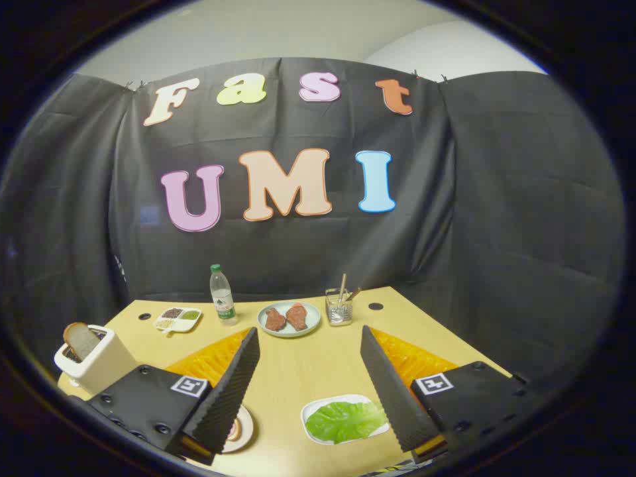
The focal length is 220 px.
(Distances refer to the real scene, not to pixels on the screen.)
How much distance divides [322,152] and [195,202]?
1.989 ft

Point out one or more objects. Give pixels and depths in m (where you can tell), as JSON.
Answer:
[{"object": "table", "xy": [297, 371], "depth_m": 0.427}, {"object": "tray", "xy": [308, 412]}, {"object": "toaster", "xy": [95, 361]}]

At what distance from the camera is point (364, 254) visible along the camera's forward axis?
967 millimetres

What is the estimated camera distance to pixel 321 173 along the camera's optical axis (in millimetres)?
885

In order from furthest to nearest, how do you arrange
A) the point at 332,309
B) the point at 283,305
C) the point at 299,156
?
the point at 299,156, the point at 283,305, the point at 332,309

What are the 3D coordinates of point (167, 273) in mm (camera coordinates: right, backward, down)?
(-714, -839, 180)

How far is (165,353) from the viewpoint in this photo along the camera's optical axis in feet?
1.376

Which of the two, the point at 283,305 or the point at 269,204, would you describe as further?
the point at 269,204

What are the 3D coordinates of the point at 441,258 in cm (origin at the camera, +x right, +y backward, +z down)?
(64.7, -100.4, 11.5)

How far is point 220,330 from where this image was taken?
1.945ft

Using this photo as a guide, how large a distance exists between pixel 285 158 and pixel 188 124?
52.7cm

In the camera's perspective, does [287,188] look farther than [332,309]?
Yes

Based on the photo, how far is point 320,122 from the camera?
0.839 metres

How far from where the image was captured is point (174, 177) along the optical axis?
0.792 meters

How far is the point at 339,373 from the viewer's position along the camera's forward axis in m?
0.418

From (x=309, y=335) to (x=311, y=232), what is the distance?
0.495 m

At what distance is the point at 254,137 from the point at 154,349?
974 mm

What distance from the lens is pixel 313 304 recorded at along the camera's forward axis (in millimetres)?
794
